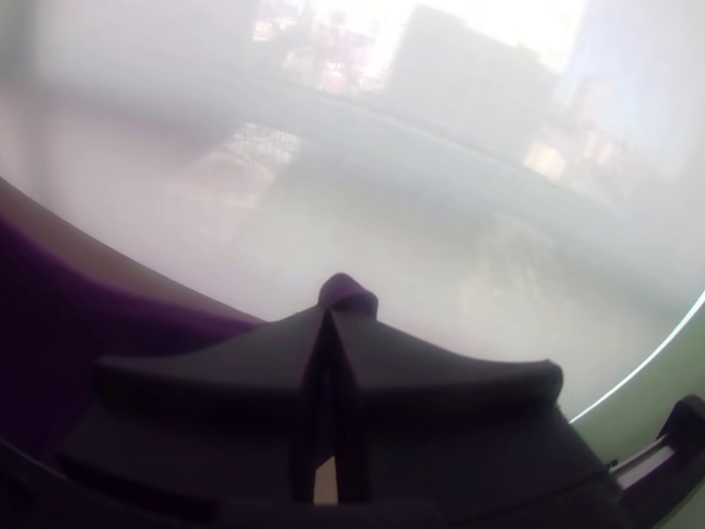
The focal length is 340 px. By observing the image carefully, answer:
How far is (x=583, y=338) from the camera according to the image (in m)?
0.45

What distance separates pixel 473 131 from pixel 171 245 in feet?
1.45

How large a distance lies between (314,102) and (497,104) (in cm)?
19.5

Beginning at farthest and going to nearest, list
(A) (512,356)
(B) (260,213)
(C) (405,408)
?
(A) (512,356)
(B) (260,213)
(C) (405,408)

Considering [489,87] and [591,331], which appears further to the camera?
[591,331]

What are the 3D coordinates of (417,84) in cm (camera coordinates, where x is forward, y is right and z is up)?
(29.9, 6.8, 17.8)

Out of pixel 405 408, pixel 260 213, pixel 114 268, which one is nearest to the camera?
pixel 405 408

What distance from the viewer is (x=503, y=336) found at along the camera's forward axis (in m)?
0.47

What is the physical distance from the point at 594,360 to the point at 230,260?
0.66m

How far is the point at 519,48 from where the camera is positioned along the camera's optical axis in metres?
0.25

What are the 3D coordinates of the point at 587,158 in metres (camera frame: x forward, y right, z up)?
(0.298, 0.269, 0.109)

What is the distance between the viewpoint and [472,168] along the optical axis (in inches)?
13.40

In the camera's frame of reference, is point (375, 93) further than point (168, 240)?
No

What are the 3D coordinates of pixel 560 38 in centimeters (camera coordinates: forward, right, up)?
(23.1, 21.6, 21.5)

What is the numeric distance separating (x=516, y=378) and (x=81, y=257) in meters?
0.46

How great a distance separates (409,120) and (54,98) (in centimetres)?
62.0

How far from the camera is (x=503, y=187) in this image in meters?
0.34

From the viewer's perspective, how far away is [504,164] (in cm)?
32.8

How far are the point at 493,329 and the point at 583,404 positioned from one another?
0.39 meters

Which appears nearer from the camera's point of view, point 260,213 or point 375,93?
point 375,93

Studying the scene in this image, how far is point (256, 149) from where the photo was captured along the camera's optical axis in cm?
37.4

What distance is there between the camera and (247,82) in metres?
0.33

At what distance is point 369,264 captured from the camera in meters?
0.44
